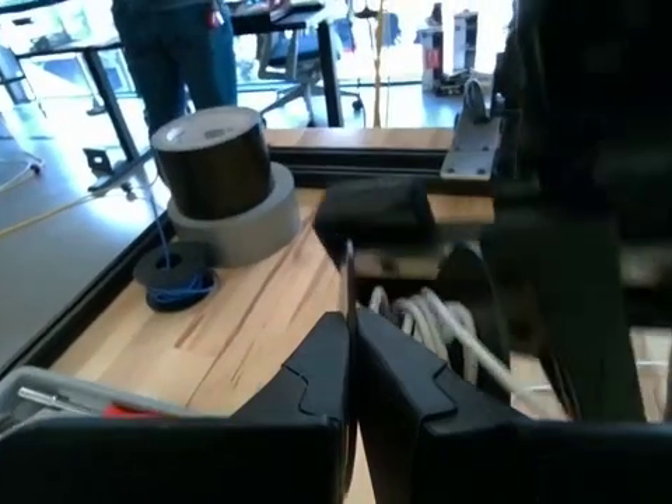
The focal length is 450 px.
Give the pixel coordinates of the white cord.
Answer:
(433, 325)

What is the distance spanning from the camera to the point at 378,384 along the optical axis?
75 millimetres

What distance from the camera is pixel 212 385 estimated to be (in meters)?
0.333

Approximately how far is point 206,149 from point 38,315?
5.928 ft

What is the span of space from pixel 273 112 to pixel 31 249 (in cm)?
175.7

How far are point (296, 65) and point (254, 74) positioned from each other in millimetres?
647

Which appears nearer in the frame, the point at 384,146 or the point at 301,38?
the point at 384,146

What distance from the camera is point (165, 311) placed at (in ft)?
1.328

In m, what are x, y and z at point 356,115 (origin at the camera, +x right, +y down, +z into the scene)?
(0.113, -0.805, 2.699)

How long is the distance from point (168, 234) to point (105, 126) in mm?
3550

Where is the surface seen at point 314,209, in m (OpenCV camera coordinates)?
(-0.026, -0.048, 0.517)

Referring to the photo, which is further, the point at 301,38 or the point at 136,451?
the point at 301,38

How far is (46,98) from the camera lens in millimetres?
3627

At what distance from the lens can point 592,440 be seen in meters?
0.035

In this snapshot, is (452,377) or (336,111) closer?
(452,377)

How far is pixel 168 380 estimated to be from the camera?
340 mm

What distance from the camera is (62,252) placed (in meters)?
2.138

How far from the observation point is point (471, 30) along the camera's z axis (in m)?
2.932
